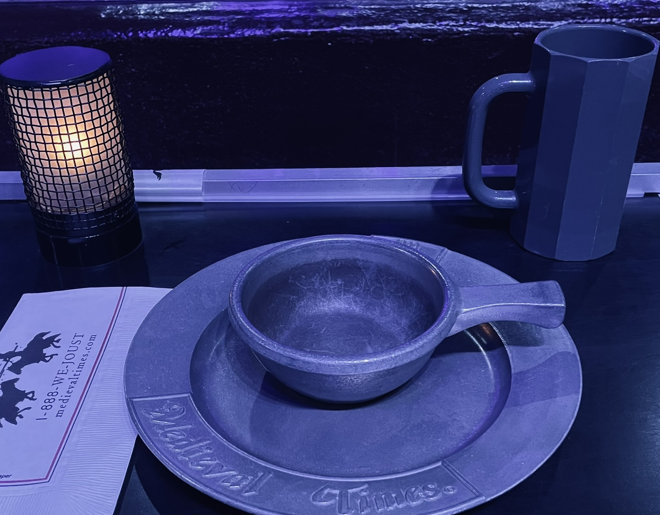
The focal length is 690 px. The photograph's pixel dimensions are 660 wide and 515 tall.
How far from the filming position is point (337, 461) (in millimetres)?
451

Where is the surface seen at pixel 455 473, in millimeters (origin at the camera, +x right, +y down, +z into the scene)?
(76, 131, 416)

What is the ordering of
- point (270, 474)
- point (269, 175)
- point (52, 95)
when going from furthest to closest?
point (269, 175) > point (52, 95) > point (270, 474)

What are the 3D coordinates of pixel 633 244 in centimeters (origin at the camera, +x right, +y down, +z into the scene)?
(31, -1, 72)

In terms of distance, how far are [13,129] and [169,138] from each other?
0.30 m

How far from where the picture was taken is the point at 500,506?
0.44 m

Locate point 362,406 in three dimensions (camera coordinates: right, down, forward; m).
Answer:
(0.02, 0.11, 0.49)

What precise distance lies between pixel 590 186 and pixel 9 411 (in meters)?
0.53

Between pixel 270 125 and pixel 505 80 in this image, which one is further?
pixel 270 125

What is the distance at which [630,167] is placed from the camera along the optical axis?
65cm

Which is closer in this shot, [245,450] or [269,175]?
[245,450]

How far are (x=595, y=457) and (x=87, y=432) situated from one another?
360mm

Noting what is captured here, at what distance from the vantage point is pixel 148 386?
1.59 feet

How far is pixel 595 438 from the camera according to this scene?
488 millimetres

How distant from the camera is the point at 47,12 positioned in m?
0.88

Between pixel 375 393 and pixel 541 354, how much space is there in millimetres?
145

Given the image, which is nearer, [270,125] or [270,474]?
[270,474]

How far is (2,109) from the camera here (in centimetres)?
90

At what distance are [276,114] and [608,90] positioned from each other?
17.2 inches

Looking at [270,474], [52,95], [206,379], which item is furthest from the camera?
[52,95]

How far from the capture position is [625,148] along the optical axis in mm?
633

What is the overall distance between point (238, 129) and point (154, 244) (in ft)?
0.85

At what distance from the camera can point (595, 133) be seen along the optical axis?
2.04ft
